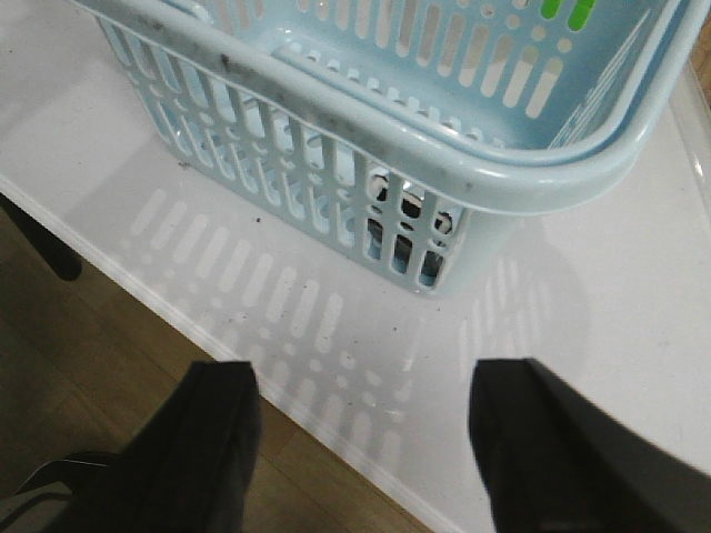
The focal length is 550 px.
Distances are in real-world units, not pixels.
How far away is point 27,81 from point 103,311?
0.840 metres

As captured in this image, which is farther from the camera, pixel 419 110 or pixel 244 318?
pixel 419 110

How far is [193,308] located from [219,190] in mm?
94

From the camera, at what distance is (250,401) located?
104 mm

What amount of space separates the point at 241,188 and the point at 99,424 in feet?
2.960

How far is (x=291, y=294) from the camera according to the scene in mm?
371

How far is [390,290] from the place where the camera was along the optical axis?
0.374 m

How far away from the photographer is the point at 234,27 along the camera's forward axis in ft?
1.423

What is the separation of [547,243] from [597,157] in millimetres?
209

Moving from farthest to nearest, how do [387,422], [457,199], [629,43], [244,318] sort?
[244,318] → [387,422] → [629,43] → [457,199]

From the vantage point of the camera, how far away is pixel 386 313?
367mm

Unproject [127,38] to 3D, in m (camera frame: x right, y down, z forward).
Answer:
(-0.118, -0.113, 0.289)

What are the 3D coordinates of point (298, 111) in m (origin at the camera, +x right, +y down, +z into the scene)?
(-0.021, -0.056, 0.218)

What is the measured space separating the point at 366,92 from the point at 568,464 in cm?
16.0

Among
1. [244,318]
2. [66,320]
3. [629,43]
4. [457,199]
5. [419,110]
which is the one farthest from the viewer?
[66,320]

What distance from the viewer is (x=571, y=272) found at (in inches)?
15.35

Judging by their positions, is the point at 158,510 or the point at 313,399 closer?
the point at 158,510

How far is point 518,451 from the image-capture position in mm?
83

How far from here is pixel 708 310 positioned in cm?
38.0

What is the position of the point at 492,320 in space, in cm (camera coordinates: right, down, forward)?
(9.5, 4.5, 37.0)

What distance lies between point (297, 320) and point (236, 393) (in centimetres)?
26.6

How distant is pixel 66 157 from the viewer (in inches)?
16.33

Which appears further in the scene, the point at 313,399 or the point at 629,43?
the point at 313,399
